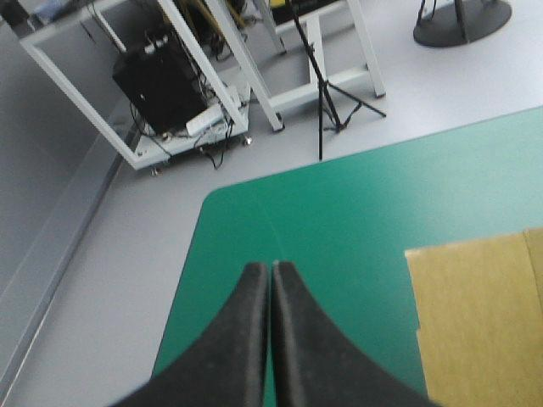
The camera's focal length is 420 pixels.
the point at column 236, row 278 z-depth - 0.54 m
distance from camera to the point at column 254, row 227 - 0.59 m
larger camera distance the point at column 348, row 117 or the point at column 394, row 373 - the point at column 348, row 117
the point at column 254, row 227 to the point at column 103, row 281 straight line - 1.31 m
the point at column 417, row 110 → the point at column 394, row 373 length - 1.33 m
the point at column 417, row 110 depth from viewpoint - 1.57 m
